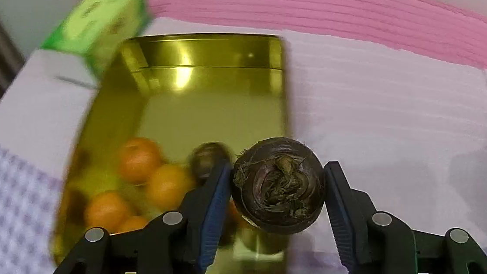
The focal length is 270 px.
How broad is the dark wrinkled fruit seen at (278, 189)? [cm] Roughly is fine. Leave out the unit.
4
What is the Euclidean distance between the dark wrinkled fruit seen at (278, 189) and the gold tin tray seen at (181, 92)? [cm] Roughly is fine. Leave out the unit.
20
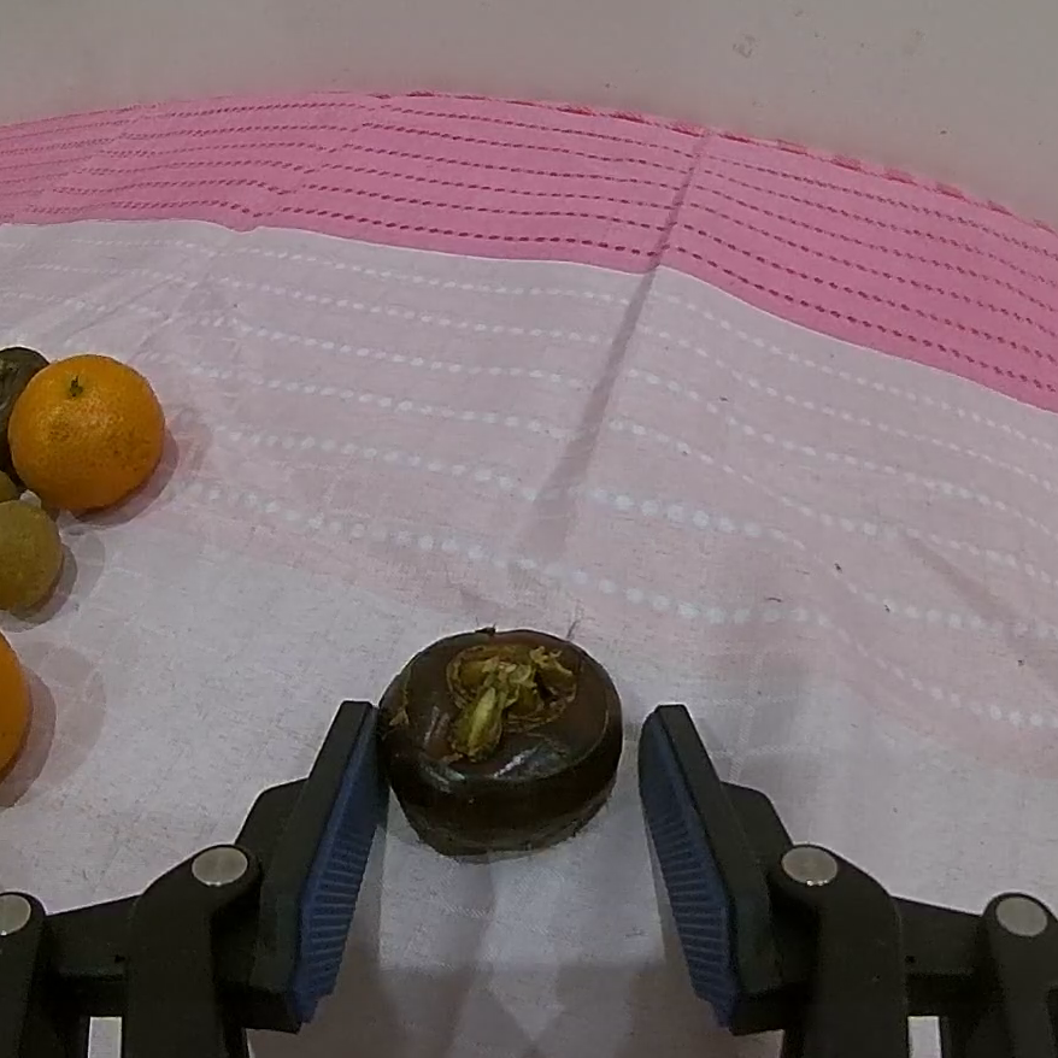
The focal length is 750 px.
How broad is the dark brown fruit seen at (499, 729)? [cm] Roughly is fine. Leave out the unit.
4
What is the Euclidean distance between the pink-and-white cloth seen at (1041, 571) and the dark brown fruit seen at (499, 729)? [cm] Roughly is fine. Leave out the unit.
14
